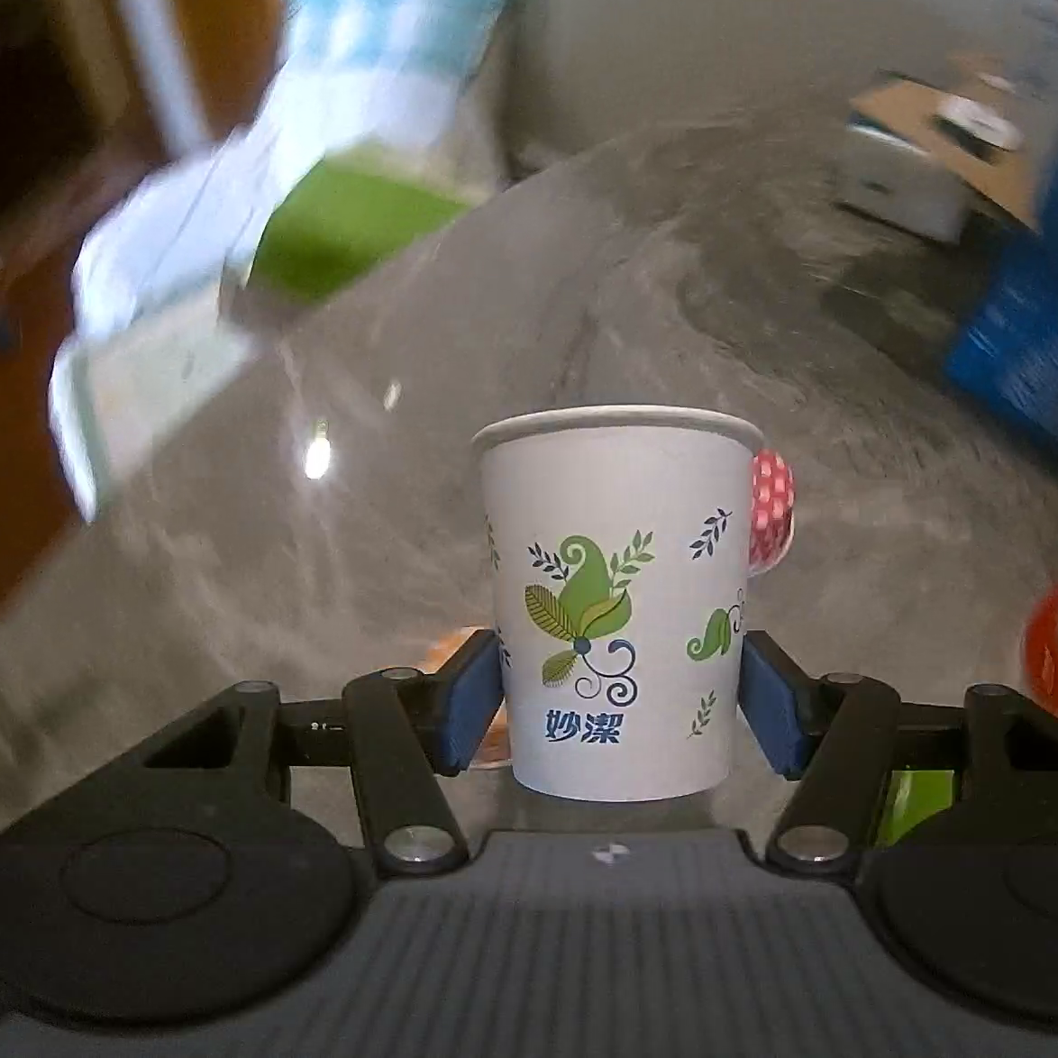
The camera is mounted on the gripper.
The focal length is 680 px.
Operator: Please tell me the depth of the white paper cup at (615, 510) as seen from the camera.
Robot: Along the camera's viewing axis, the white paper cup at (615, 510) is 11.3 centimetres out.
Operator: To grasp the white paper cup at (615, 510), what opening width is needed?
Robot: From the image, the width of the white paper cup at (615, 510) is estimated at 4.7 centimetres.
